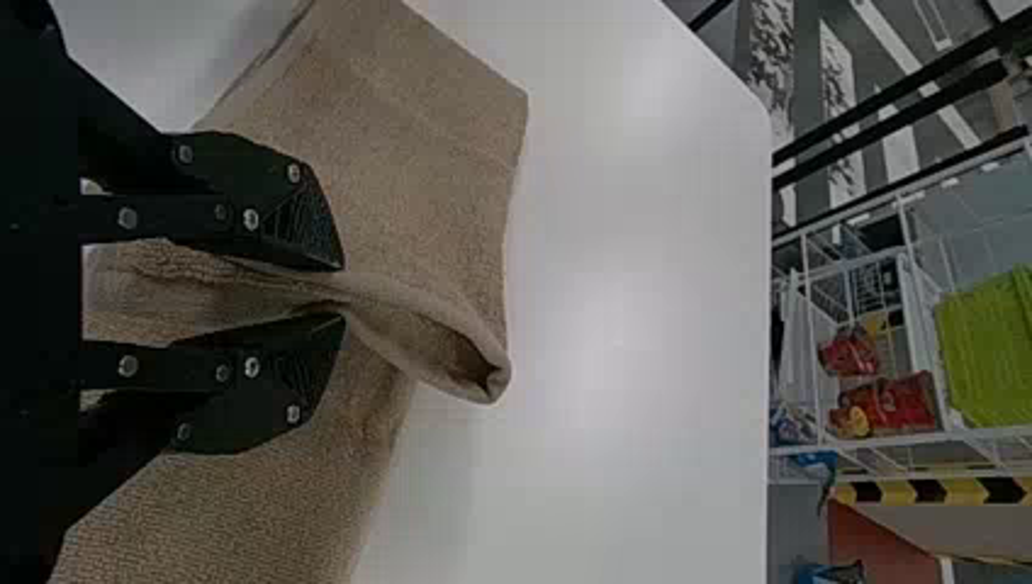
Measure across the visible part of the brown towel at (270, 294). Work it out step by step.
Real size ~ 20.6 cm
Edge pixels: (94, 276), (503, 320)
Size in pixels = sqrt((503 - 94)**2 + (320 - 276)**2) = 411 px
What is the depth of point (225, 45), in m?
0.310
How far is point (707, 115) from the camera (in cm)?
62.0
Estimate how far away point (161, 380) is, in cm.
12.4
